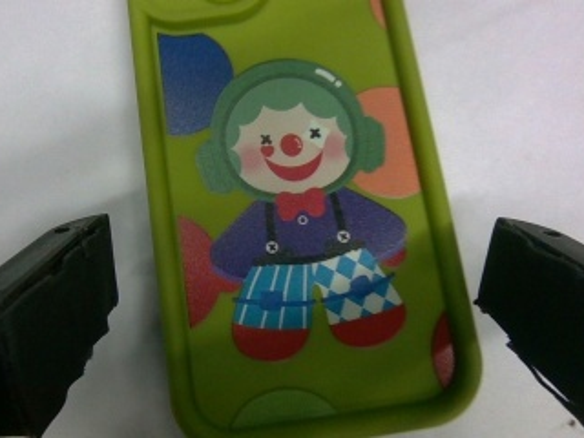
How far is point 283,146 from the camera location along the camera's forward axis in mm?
104

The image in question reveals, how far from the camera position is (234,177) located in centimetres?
10.2

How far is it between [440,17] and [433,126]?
3.5 centimetres

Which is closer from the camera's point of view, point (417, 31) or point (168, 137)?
point (168, 137)

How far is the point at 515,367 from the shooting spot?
112 mm

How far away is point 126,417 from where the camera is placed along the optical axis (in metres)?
0.10

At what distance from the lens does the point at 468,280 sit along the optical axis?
0.374 ft

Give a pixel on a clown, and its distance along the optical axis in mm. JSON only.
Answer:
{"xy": [294, 207], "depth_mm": 102}

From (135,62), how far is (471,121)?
97 millimetres

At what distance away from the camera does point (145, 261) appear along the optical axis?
0.353ft

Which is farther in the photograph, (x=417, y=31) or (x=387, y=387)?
(x=417, y=31)

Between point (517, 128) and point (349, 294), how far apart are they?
0.07m

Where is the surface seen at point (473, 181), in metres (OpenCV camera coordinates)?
(0.052, -0.011, 0.118)

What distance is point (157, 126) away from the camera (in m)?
0.10

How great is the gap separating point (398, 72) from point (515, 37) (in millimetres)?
45

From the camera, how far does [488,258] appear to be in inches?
3.60

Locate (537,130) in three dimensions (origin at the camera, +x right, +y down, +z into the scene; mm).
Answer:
(72, -26, 122)
